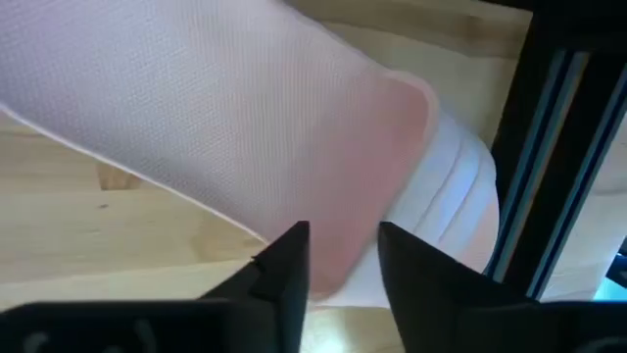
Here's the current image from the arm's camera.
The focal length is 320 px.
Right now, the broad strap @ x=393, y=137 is 3 inches from the gripper tips.
